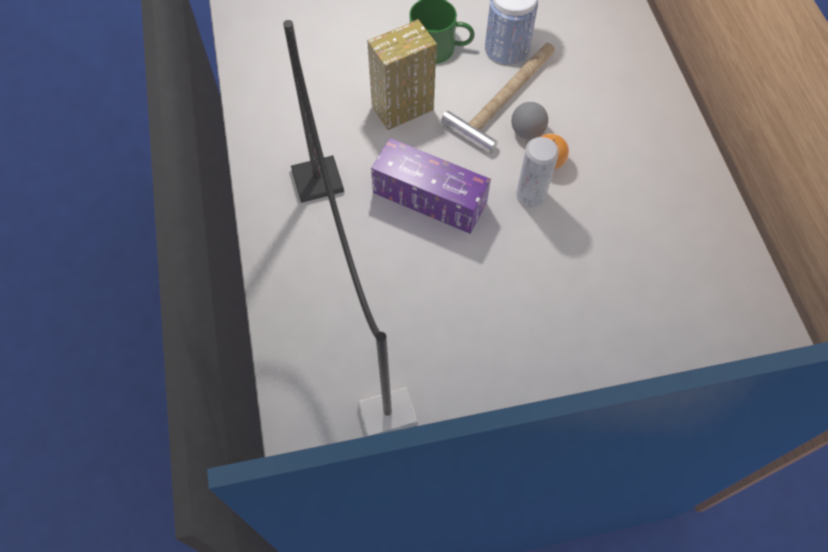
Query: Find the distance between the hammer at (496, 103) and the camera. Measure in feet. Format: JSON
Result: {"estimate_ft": 4.6}
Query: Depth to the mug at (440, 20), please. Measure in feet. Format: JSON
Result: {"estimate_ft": 4.9}
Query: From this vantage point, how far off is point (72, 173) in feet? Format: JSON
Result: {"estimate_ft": 7.9}
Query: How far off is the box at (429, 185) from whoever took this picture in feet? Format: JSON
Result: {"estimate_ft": 4.1}
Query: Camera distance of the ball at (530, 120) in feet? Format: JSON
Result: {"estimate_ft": 4.4}
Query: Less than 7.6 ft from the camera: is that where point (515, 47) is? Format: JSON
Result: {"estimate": true}
